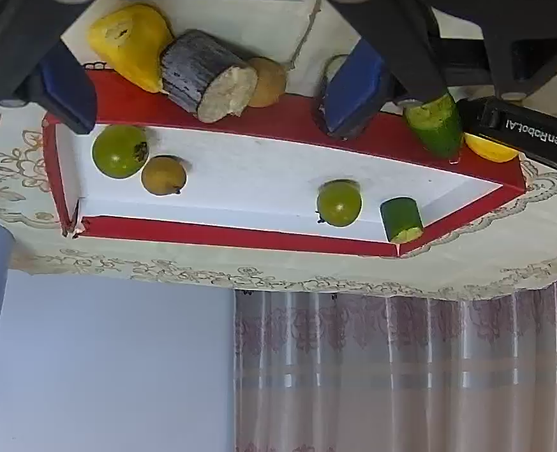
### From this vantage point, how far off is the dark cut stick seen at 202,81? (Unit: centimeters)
~19.9 cm.

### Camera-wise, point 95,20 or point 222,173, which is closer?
Point 95,20.

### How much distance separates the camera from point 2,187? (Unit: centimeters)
~36.5 cm.

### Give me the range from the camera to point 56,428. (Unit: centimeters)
~101.7 cm.

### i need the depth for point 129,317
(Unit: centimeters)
~125.5 cm.

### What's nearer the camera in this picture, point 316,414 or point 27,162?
Point 27,162.

